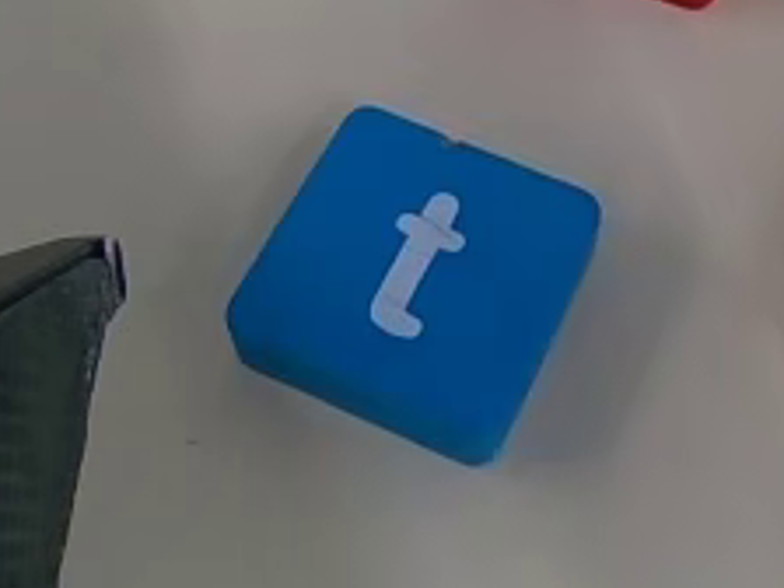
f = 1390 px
Input: Width across the blue block @ (414, 281), please. A rough figure will do.
Output: 3 cm
